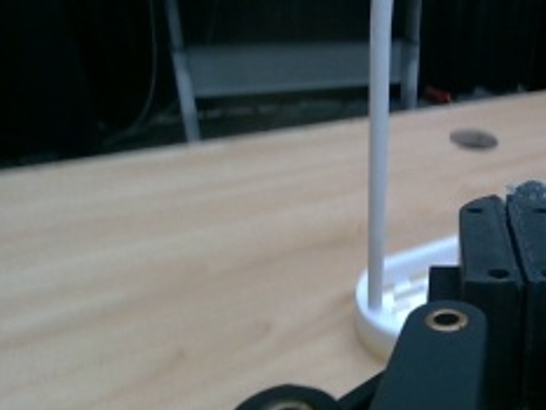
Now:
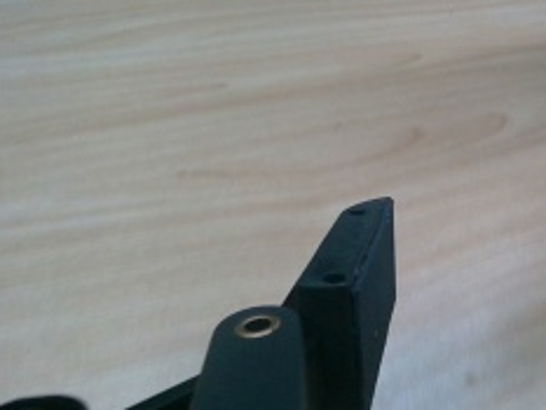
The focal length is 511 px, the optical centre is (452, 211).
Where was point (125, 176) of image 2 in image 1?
out of view
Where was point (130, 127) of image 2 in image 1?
out of view
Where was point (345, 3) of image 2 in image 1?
[146, 221]
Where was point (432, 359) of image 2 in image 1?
out of view
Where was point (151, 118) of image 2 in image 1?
out of view
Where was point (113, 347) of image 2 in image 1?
out of view
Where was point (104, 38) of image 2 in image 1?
out of view
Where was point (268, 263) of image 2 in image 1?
out of view
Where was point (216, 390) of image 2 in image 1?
on the gripper
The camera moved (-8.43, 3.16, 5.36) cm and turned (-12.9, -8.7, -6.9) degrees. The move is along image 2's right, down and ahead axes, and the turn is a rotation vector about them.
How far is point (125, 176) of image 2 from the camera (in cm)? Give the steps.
In image 1: out of view, so can't triangulate
Estimated depth ≈ 19.2 cm
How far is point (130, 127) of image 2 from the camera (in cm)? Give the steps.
In image 1: out of view, so can't triangulate
Estimated depth ≈ 21.1 cm
